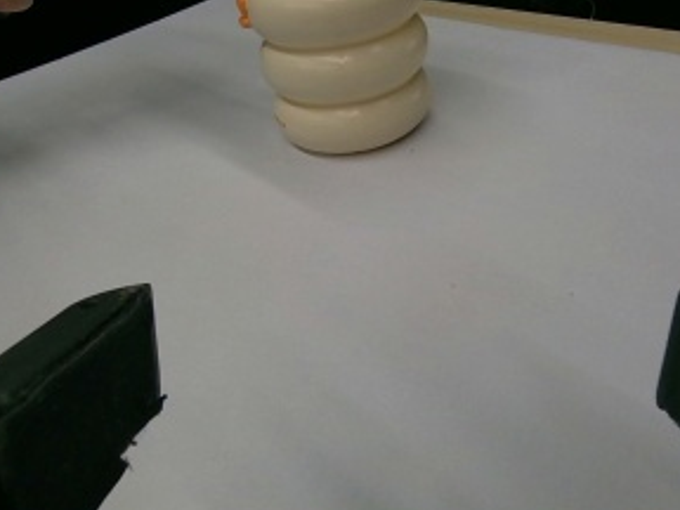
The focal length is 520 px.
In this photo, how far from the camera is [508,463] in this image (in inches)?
6.40

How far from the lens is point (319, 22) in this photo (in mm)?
265

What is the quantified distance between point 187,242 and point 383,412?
153mm

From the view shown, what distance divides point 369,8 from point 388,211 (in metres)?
0.104

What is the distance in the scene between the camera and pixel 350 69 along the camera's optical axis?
27.9 centimetres

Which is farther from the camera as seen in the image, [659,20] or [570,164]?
[659,20]

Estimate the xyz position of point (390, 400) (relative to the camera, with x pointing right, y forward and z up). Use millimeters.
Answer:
(19, 188, -54)

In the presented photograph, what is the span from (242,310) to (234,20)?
448 millimetres

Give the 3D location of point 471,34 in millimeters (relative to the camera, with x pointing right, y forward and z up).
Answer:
(112, 433, 187)

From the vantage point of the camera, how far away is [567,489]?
0.153m

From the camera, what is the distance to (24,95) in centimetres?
50.2

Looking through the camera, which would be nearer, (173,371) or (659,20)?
(173,371)

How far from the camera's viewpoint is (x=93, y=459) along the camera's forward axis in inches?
2.81

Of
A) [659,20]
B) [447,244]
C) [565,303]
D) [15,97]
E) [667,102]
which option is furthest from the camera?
[659,20]

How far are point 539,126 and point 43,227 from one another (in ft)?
1.012

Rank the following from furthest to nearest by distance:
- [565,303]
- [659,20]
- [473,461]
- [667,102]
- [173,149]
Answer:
[659,20] > [173,149] > [667,102] > [565,303] > [473,461]

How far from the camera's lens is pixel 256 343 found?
22.0 cm

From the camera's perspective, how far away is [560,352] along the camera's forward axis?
0.621 ft

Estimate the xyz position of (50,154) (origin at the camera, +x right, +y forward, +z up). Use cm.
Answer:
(-21.8, 39.4, 7.6)

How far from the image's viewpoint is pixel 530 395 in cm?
17.9

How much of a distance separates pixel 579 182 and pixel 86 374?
255mm

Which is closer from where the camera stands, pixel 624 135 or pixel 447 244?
pixel 447 244

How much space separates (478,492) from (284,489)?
0.207ft
